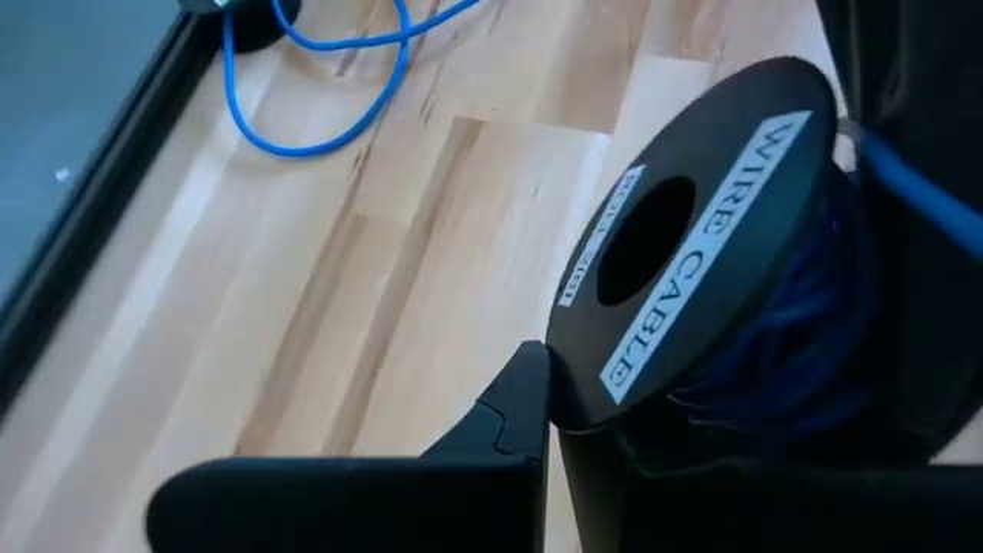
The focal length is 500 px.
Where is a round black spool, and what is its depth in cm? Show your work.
Pixel: (770, 108)
Edge pixels: (562, 429), (811, 65)
Size in the image = √((811 − 562)² + (429 − 65)²) = 441 px
Real size ≈ 6.7 cm
Distance from the camera = focal length × real size / size in the image = 500 × 6.7 / 441 = 7.6 cm
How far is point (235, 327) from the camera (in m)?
0.259
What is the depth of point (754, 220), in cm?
6.6
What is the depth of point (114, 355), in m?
0.267
